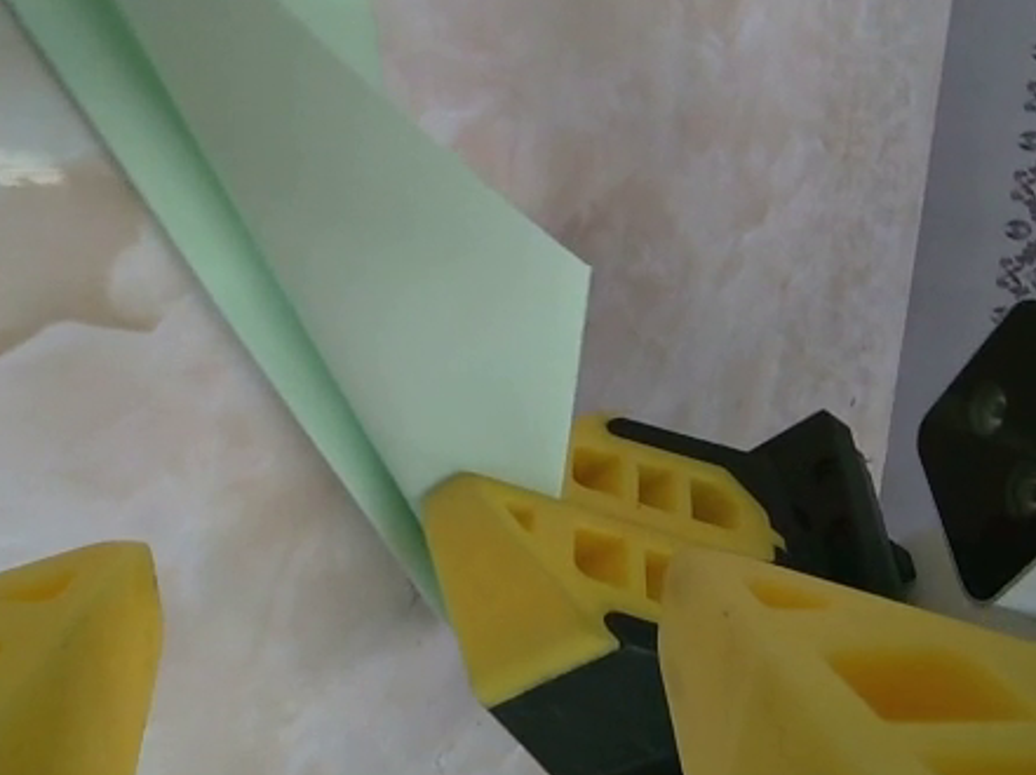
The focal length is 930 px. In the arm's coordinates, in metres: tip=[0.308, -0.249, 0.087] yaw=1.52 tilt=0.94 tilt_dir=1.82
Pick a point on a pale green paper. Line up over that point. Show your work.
Pale green paper: pixel (438, 304)
Where the gripper would land: (29, 420)
Offset right in the image ≈ 0.051 m
Offset up in the image ≈ 0.014 m
Image right, in the arm's axes = (cos(yaw), sin(yaw)) = (cos(1.52), sin(1.52)) = (0.051, 0.999)
Image up, in the arm's axes = (-sin(yaw), cos(yaw)) = (-0.999, 0.051)
Move = offset right · image right + offset up · image up = 0.051 · (0.051, 0.999) + 0.014 · (-0.999, 0.051) = (-0.011, 0.052) m
Target = tip + move = (0.308, -0.249) + (-0.011, 0.052) = (0.297, -0.197) m
Length of the move = √((-0.011)² + 0.052²) = 0.053 m
Already lined up (within 0.02 m)? 0.053 ≥ 0.02, so no
